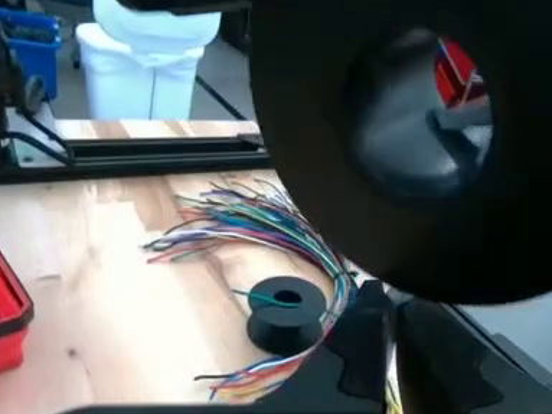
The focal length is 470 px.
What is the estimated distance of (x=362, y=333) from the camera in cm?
7.6

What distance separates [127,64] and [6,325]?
1.664m

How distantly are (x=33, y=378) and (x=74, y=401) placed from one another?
0.118ft

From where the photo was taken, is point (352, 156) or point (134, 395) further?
point (134, 395)

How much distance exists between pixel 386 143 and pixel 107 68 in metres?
1.922

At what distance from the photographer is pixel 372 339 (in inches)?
2.92

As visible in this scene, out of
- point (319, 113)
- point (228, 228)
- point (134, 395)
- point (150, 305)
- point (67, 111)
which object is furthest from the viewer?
point (67, 111)

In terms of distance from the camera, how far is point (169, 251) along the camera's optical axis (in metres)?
0.496

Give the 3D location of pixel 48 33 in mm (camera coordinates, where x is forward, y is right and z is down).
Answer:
(1889, -829, -638)

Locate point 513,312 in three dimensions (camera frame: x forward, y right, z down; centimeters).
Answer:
(171.6, 94.4, 41.8)

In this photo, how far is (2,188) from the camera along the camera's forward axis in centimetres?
55.0

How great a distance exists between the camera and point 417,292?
87 millimetres

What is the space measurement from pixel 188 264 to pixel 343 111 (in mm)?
418

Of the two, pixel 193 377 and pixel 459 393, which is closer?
pixel 459 393

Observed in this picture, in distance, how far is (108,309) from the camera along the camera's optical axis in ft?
1.361

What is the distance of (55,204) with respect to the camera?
54.1 centimetres

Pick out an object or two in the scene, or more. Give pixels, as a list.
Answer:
- thin pale strip (391, 388)

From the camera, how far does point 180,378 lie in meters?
0.361
